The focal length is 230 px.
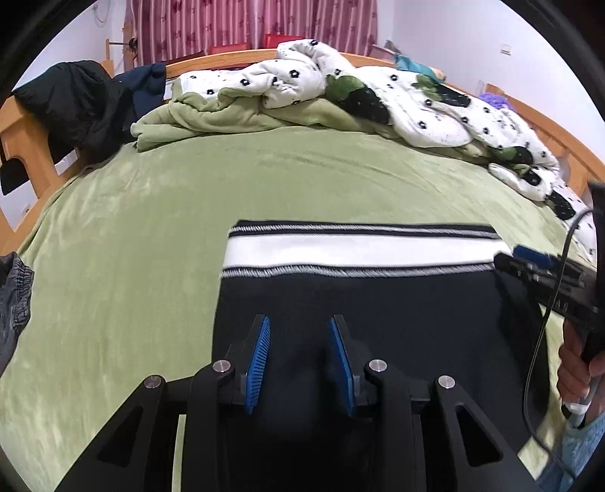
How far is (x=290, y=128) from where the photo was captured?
0.547 metres

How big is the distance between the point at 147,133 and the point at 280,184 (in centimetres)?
49.0

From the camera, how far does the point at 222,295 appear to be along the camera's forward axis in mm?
176

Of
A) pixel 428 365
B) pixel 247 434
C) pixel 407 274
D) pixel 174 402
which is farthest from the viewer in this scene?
pixel 407 274

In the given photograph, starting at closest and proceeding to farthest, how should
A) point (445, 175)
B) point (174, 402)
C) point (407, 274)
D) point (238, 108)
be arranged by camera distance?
point (174, 402), point (407, 274), point (445, 175), point (238, 108)

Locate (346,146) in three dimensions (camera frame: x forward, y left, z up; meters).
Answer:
(0.481, -0.107, 0.264)

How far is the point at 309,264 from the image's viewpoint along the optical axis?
180mm

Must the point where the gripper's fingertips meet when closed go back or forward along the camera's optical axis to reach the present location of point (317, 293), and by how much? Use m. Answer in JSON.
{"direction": "forward", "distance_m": 0.038}

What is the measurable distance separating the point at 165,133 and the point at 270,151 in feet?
1.143

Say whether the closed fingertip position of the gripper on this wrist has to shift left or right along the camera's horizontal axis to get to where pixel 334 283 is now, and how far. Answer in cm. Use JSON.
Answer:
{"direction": "right", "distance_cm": 2.6}

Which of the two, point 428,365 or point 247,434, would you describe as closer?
point 247,434

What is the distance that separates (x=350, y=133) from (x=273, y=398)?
24.58 inches

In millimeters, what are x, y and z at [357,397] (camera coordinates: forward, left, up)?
(67, -19, -46)

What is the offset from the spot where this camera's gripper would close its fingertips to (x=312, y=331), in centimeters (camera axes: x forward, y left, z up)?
(2.4, -0.9, -1.3)

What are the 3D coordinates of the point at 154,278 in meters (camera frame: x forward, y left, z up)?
(0.224, 0.162, -0.019)

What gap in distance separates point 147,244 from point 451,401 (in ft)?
1.083

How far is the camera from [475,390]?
0.117 m

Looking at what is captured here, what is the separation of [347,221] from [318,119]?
1.354 ft

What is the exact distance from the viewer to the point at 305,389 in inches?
5.21

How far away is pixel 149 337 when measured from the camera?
17.8cm

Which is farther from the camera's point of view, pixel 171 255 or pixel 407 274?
pixel 171 255

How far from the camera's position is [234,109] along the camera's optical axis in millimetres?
495

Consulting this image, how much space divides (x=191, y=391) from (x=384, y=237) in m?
0.183

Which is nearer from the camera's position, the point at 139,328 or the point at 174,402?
the point at 174,402

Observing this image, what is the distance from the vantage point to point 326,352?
146 millimetres

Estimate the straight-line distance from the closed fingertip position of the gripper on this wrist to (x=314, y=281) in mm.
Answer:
48

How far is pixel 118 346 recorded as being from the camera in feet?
0.543
